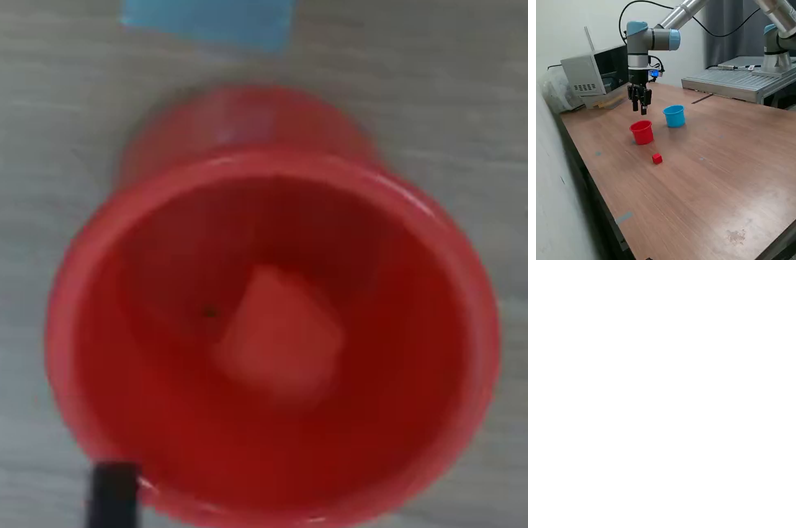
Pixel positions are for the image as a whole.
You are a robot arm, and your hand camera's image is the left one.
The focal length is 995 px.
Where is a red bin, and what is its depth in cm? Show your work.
Location: (273, 461)
Edges: (117, 187), (423, 487)
Apparent size = √((423 - 117)² + (487 - 187)²) = 429 px
True size ≈ 9.4 cm
Depth = focal length · true size / apparent size = 995 · 9.4 / 429 = 21.8 cm
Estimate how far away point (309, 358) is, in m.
0.268
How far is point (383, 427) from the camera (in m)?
0.231
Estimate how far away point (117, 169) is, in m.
0.276
